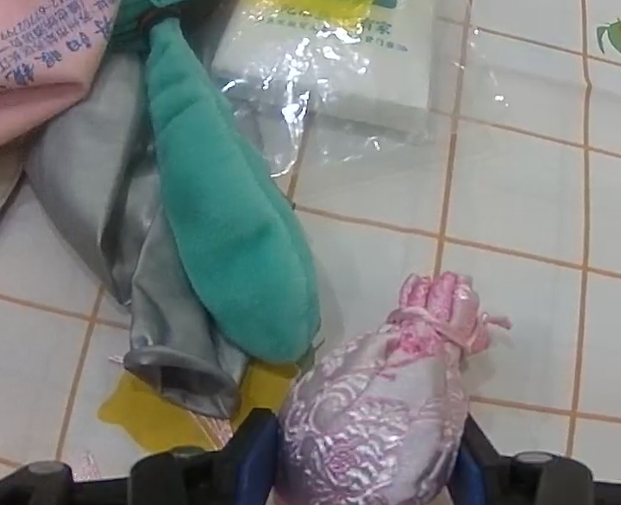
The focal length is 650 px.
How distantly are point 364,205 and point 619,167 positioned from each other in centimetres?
9.2

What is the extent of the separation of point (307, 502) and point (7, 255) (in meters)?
0.124

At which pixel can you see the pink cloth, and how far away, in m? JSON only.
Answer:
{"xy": [3, 42], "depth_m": 0.173}

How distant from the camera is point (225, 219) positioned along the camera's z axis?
16.6 cm

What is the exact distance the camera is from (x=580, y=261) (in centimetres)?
19.1

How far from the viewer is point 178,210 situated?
0.567ft

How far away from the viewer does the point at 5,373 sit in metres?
0.172

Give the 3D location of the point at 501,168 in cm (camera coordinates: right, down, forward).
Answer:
(6.1, -2.7, 20.2)

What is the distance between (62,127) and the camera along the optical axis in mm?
181

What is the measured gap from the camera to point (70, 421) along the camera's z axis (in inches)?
6.63

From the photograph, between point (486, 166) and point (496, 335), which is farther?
point (486, 166)

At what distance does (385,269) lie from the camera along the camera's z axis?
0.616 ft

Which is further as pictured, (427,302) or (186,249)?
(186,249)

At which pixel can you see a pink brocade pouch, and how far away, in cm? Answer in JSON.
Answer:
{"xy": [373, 439], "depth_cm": 11.6}

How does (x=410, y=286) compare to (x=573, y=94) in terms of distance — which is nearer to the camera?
(x=410, y=286)

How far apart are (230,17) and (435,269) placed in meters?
0.105

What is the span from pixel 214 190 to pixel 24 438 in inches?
3.49

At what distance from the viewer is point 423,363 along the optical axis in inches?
5.08

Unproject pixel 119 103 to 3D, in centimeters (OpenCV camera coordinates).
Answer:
(-5.7, -4.4, 18.2)
